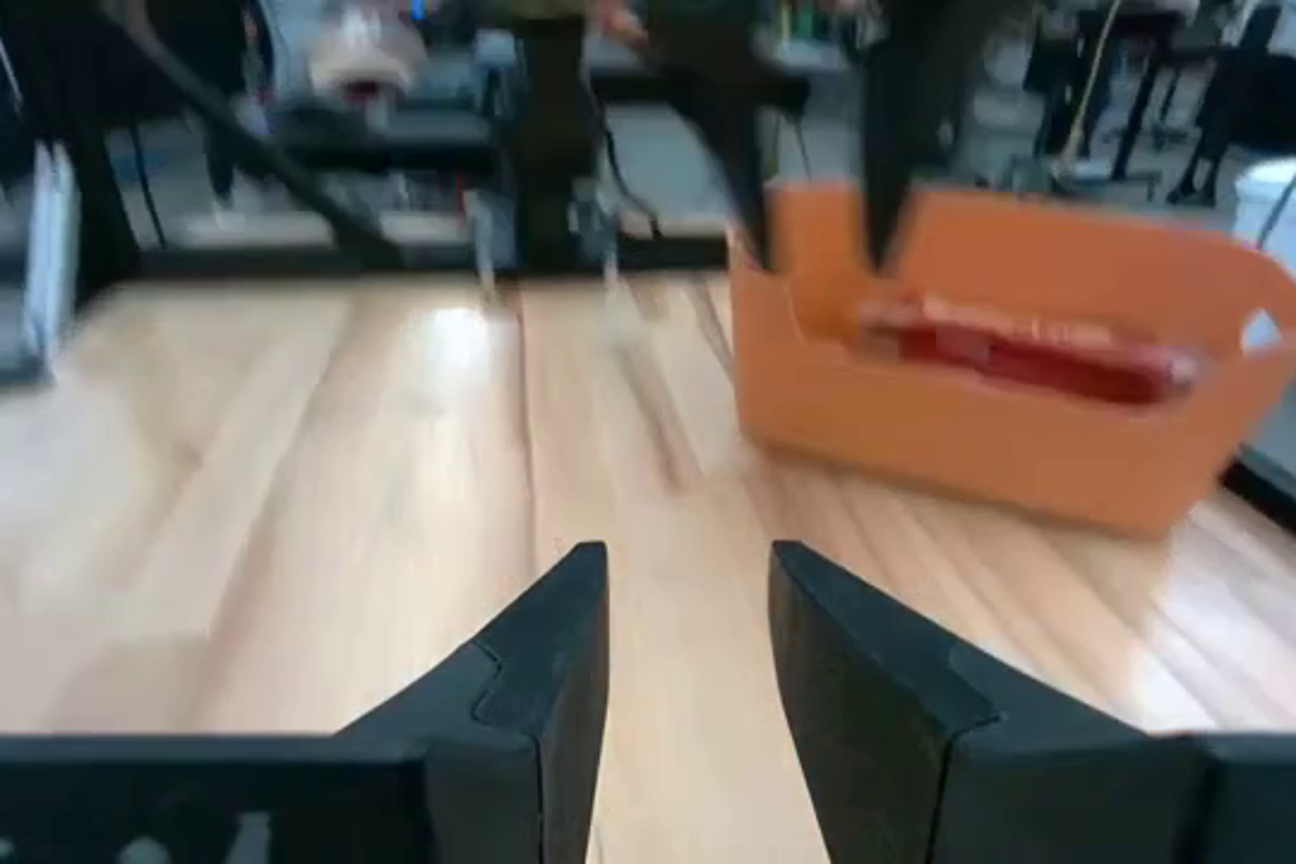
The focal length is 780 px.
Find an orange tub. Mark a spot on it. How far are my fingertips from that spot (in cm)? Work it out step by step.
Where the fingertips would meet: pixel (699, 567), depth ≈ 10.9 cm
Orange tub: pixel (1086, 459), depth ≈ 36.9 cm
Ahead = object depth - fingertip depth = 36.9 - 10.9 = 26.0 cm
Right of the fingertips ≈ 21.0 cm
Down from the fingertips ≈ -0.7 cm
Distance = √(ahead² + right² + down²) = √(26.0² + 21.0² + (-0.7)²) = 33.4 cm
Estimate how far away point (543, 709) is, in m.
0.061
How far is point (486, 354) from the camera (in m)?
0.550
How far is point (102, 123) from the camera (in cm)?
58.4
